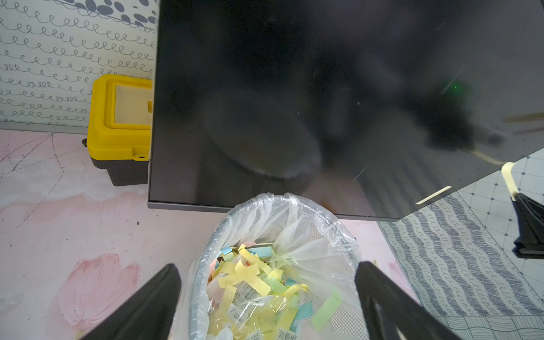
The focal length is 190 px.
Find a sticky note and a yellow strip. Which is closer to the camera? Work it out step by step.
Sticky note: at (323, 314), depth ~ 28.7 cm
Yellow strip: at (244, 272), depth ~ 34.4 cm
Depths: 28.7 < 34.4
Answer: sticky note
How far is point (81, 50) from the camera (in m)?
0.368
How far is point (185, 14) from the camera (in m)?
0.117
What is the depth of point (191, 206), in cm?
28.6
